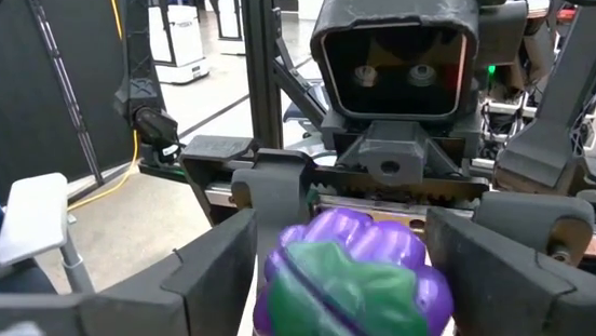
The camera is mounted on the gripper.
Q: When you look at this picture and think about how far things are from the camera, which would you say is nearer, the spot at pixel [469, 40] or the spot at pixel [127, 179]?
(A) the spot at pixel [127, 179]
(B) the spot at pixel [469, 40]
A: B
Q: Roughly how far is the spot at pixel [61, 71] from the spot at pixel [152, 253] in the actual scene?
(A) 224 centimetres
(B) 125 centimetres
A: B
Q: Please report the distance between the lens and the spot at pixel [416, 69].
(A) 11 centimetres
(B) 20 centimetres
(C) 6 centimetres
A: A
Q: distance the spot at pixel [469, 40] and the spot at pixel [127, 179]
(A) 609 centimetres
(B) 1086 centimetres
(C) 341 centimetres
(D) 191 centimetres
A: D
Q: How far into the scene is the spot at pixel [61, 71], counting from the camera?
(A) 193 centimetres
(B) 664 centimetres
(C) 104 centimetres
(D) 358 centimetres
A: A
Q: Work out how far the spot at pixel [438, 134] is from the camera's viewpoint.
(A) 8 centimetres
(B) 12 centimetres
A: B
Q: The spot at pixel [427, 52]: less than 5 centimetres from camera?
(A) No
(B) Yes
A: A
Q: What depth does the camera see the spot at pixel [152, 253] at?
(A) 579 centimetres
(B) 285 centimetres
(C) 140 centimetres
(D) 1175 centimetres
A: C
